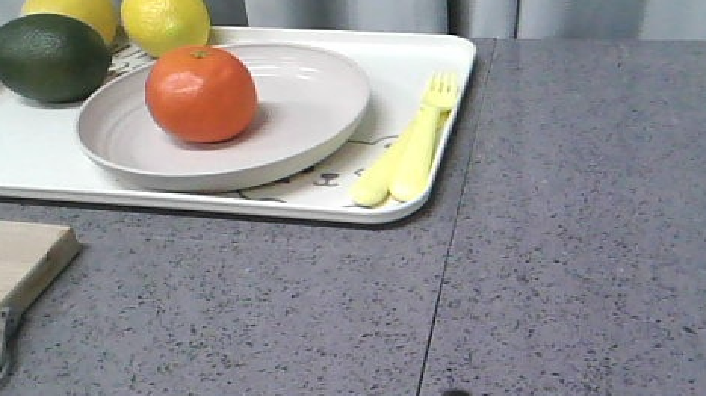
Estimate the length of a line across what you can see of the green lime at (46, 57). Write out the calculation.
Real size ≈ 6.4 cm
Opposite edges: (46, 14), (46, 102)
Size in the image = 102 − 14 = 88 px
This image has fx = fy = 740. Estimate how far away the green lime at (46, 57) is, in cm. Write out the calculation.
Depth = focal length × real size ÷ size in the image = 740 × 6.4 ÷ 88 = 53.8 cm
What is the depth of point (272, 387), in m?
0.338
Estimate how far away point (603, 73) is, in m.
0.595
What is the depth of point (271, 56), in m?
0.604
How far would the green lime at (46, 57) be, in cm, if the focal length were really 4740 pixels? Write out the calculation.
Depth = focal length × real size ÷ size in the image = 4740 × 6.4 ÷ 88 = 344.7 cm
